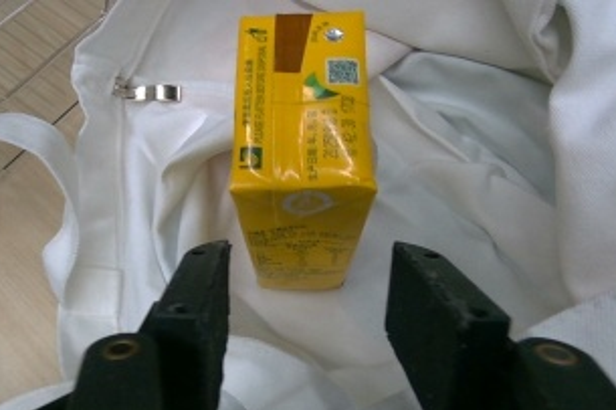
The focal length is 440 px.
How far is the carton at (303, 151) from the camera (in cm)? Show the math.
True size: about 3.8 cm
Edges: (233, 151), (372, 151)
Size in the image = 372 - 233 = 139 px
Depth = focal length * true size / size in the image = 440 * 3.8 / 139 = 12.0 cm
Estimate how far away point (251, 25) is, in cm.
13.7
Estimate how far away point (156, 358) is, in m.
0.07
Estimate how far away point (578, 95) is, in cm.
14.7
